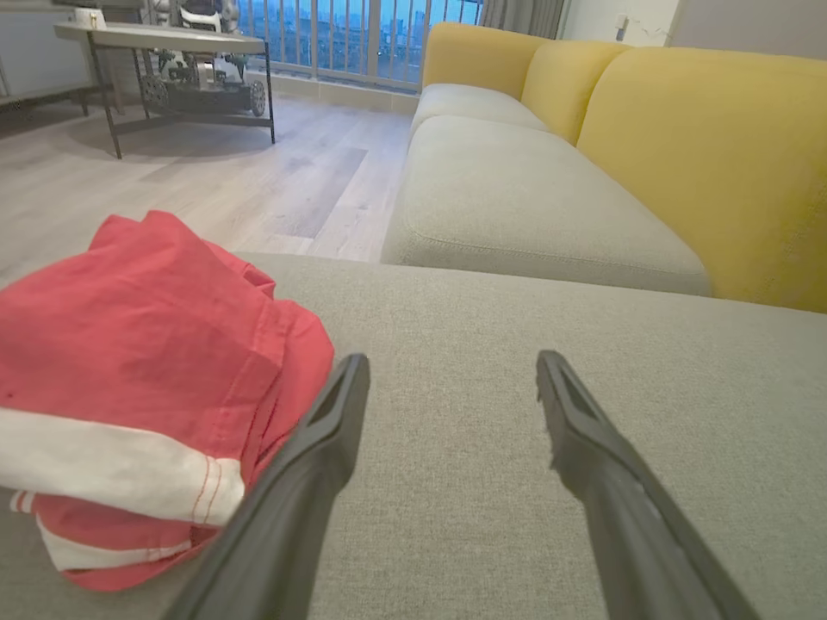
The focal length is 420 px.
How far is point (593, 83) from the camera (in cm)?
153.2
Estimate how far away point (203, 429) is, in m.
0.201
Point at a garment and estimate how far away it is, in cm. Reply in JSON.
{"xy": [122, 370], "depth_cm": 18.3}
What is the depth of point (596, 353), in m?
0.372
